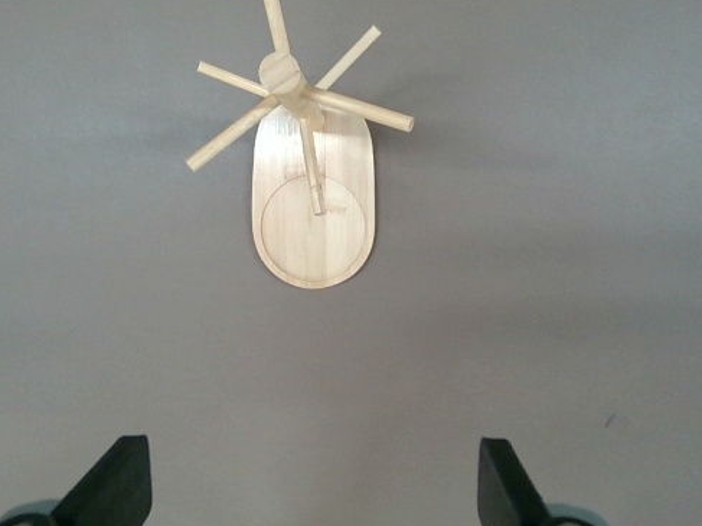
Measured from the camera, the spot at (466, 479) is 685 millimetres away.
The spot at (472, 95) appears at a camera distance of 611 millimetres.
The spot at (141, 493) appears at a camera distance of 147 millimetres.
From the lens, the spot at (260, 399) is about 670 millimetres away.
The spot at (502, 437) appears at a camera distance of 675 millimetres.
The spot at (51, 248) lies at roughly 640 millimetres from the camera.
